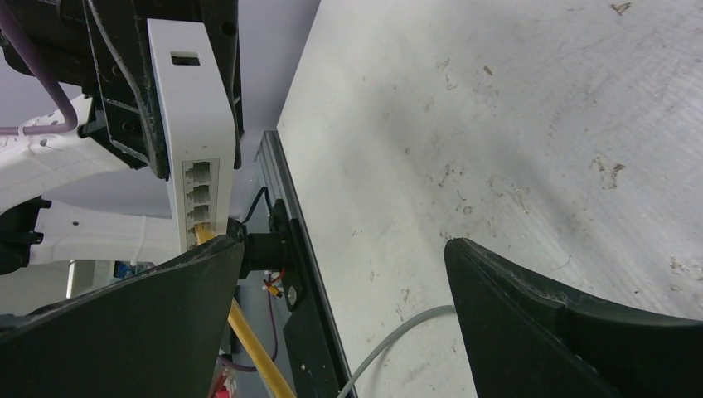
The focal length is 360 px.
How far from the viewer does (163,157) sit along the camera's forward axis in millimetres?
151

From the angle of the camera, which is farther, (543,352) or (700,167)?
(700,167)

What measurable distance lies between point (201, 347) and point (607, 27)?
268 millimetres

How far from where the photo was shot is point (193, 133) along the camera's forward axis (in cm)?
12.5

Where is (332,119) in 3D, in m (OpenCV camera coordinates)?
(-0.023, -0.113, 0.519)

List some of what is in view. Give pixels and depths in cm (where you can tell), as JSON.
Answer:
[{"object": "switch", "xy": [195, 125], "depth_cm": 12.4}, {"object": "yellow plug", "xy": [203, 235]}]

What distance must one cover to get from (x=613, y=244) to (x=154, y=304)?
0.228 meters

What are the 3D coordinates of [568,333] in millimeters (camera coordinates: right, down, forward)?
(42, 26, 68)

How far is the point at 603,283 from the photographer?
0.204m

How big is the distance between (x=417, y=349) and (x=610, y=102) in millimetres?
250

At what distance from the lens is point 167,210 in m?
0.841

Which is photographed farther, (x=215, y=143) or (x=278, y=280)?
(x=278, y=280)

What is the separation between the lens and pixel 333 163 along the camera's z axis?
1.659 ft

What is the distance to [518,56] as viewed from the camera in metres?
0.263

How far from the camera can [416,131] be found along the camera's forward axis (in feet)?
1.173

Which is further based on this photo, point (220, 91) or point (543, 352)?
point (220, 91)

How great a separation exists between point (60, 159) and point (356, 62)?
0.341 m

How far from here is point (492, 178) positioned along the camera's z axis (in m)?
0.276
